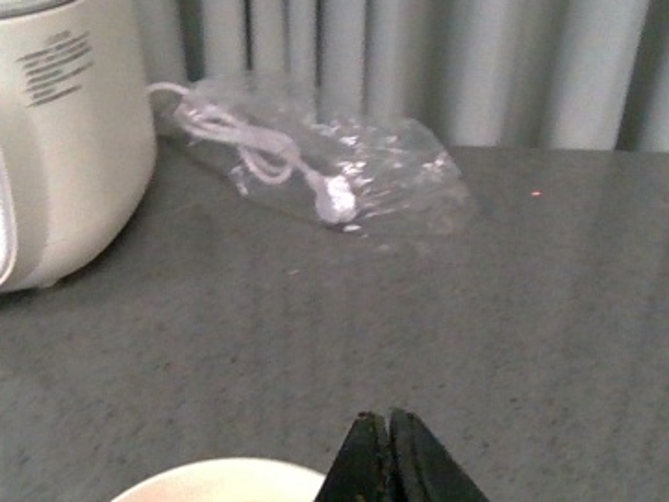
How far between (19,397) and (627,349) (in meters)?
0.325

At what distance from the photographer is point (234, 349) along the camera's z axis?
0.401m

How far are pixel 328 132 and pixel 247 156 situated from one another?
8.6 cm

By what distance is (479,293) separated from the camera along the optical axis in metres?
0.456

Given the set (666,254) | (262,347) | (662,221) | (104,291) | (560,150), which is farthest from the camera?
(560,150)

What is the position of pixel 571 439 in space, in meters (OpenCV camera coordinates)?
(0.113, 0.090, 0.352)

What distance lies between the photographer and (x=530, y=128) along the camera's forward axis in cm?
66.7

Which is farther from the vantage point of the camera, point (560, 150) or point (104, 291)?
point (560, 150)

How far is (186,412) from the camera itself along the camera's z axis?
14.09 inches

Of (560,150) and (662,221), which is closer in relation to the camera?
(662,221)

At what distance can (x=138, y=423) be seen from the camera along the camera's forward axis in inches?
13.79

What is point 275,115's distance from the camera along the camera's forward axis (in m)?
0.555

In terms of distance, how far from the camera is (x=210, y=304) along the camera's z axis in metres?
0.436

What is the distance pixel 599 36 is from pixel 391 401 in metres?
0.387

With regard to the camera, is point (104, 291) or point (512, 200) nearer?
point (104, 291)

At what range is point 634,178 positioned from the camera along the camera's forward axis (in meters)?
0.603

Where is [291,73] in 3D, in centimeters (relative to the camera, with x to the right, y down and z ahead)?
(-3.6, -14.8, 61.5)

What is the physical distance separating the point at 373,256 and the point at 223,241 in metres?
0.102

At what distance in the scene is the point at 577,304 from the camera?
44.7 cm

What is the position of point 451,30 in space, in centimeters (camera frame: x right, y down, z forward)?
(9.6, -18.3, 62.0)

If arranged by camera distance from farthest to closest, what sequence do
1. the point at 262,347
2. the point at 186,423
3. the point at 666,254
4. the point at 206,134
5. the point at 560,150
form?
the point at 560,150
the point at 206,134
the point at 666,254
the point at 262,347
the point at 186,423

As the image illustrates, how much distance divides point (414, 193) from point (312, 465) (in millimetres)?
232

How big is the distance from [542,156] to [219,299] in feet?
1.090
